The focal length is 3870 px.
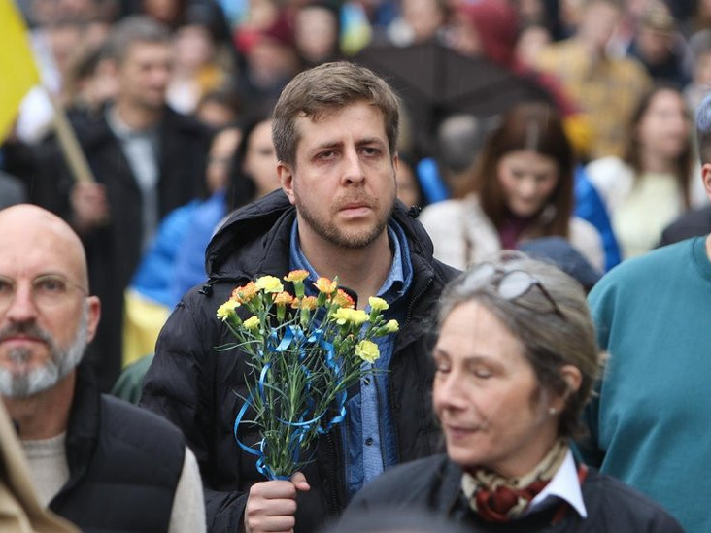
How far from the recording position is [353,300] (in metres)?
11.9

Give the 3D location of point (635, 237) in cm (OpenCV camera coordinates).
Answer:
(167, -17, 2301)

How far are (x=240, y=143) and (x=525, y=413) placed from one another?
33.3 ft

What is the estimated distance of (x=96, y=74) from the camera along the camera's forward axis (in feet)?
93.6

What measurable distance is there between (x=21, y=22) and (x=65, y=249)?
529 inches

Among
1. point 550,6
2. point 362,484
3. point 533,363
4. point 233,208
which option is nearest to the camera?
point 533,363

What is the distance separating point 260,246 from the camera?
12.3 meters

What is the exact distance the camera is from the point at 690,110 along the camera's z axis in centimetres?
2538

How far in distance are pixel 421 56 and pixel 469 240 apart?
25.1 feet

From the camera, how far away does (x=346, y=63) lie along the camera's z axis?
12.5m

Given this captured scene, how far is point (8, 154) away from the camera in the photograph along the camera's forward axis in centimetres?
2575

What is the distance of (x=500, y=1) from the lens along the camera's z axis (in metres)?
35.1

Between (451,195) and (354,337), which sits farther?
(451,195)

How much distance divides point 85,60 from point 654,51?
7467mm

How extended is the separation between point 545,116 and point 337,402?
26.1 ft

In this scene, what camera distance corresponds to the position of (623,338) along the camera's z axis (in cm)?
1269

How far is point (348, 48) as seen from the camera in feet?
119

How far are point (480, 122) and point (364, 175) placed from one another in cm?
1359

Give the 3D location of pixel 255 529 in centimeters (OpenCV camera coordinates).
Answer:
(-29, 76, 1113)

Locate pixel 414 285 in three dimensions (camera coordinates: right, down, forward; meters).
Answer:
(0.19, 0.06, 12.21)

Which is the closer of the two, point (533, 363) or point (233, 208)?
point (533, 363)

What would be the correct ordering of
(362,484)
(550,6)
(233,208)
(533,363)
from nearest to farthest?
(533,363) < (362,484) < (233,208) < (550,6)

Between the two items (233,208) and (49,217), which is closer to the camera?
(49,217)
